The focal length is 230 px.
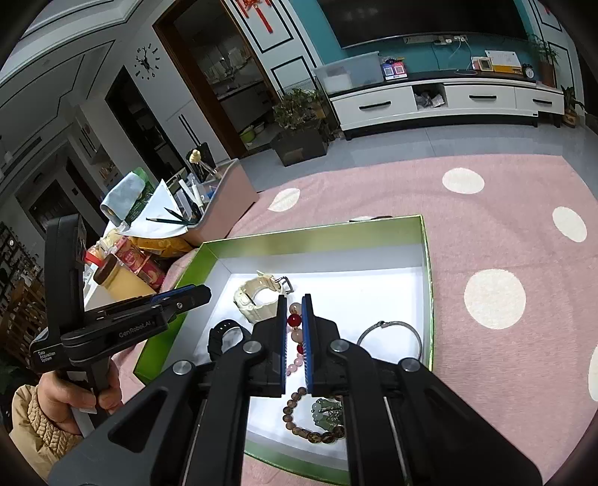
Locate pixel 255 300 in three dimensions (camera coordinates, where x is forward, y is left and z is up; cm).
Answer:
(28.9, 5.2, -7.4)

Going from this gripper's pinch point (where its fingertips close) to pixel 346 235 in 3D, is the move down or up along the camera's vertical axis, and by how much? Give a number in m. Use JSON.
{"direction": "up", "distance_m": 0.044}

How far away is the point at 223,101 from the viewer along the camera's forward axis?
248.5 centimetres

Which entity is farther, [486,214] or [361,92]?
[361,92]

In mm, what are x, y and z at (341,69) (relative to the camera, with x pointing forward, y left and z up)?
(1227, -310, 1192)

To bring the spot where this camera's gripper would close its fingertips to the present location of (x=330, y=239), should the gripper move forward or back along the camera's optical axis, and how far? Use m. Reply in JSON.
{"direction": "forward", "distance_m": 0.101}

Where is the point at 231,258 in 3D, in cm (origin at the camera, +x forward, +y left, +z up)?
(30.8, 8.8, -2.0)

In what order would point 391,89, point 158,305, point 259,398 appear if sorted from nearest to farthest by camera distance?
point 158,305 < point 259,398 < point 391,89

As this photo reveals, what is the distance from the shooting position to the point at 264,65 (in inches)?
61.27

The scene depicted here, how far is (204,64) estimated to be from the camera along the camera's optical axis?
2812 mm

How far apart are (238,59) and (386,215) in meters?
4.101

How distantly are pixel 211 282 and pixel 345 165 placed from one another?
1.290 m

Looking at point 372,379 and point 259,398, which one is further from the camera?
point 259,398

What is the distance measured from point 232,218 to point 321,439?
40.6 centimetres

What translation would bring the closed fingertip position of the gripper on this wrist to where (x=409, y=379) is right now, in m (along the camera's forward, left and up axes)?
(-0.073, -0.035, -0.006)

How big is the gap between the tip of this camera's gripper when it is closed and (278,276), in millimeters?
172

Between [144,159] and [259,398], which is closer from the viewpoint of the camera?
[259,398]

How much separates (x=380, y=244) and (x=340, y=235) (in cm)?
4.1

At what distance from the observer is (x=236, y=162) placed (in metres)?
0.443

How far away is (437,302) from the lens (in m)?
0.188

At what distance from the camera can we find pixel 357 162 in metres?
1.348

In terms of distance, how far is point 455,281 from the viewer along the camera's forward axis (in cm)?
19.1

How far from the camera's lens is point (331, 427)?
0.457 ft

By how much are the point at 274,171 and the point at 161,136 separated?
293.5cm

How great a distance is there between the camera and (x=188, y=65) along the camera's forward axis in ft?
5.815

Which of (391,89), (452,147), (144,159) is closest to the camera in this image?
(452,147)

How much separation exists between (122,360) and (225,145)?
256.7 centimetres
